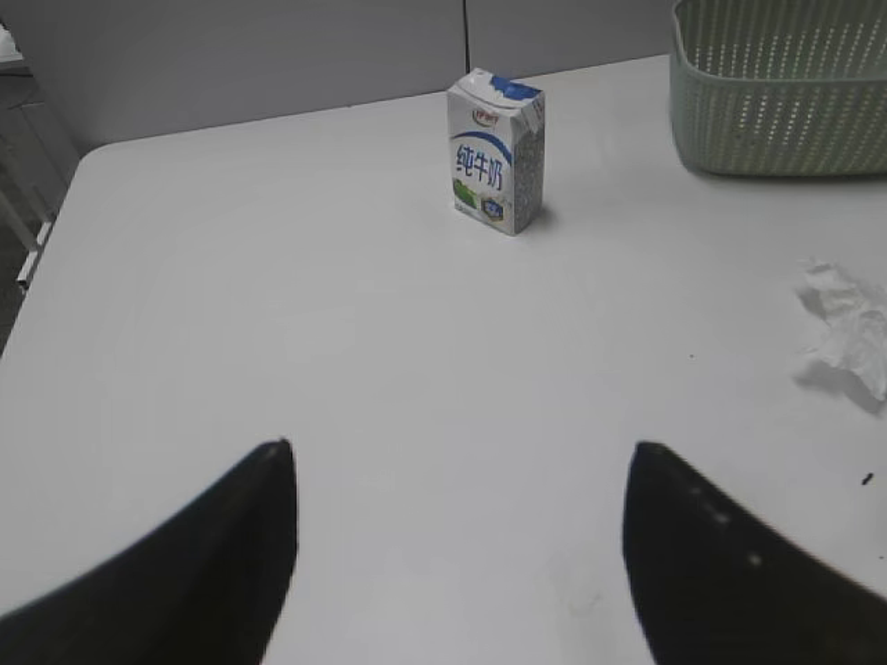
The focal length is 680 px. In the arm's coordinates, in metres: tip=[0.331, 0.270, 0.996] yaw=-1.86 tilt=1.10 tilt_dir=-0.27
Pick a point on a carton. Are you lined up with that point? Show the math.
Carton: pixel (495, 151)
Where the gripper would land if lowered vertically: below the image
Offset right in the image ≈ 0.022 m
Offset up in the image ≈ 0.336 m
Image right, in the arm's axes = (cos(yaw), sin(yaw)) = (cos(-1.86), sin(-1.86)) = (-0.285, -0.958)
Image up, in the arm's axes = (-sin(yaw), cos(yaw)) = (0.958, -0.285)
Move = offset right · image right + offset up · image up = 0.022 · (-0.285, -0.958) + 0.336 · (0.958, -0.285) = (0.316, -0.117) m
Target = tip + move = (0.331, 0.270) + (0.316, -0.117) = (0.647, 0.153) m
Distance to move = √(0.316² + (-0.117)²) = 0.337 m
Lined up (within 0.02 m)? 0.337 ≥ 0.02, so no
